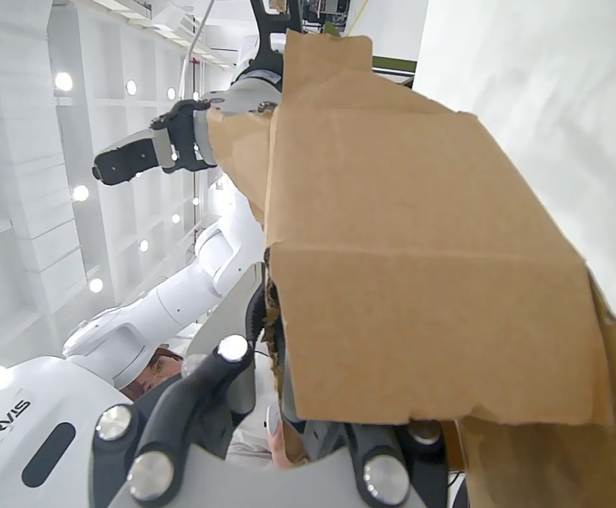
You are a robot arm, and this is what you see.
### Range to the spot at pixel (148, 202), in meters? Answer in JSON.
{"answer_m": 5.495}

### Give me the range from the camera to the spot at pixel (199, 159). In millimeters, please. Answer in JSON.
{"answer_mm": 218}

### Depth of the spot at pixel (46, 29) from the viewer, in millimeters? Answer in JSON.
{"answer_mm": 3568}

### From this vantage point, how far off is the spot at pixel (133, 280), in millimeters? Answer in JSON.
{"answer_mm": 5358}

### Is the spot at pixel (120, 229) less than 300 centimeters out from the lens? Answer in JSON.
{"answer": false}

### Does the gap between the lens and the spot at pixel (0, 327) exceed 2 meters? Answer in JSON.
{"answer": true}

